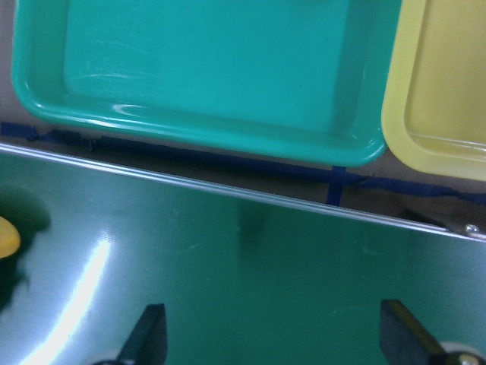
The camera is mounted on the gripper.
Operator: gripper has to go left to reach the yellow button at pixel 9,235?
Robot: yep
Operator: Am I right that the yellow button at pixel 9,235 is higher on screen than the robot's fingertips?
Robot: Yep.
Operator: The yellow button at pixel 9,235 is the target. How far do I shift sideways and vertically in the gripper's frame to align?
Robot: You'd move 13.7 cm to the left and 2.7 cm up.
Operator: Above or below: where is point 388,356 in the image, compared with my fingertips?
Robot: In the image, point 388,356 is below the fingertips.
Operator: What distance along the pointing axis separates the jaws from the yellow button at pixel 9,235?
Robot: The yellow button at pixel 9,235 is 2.9 cm ahead.
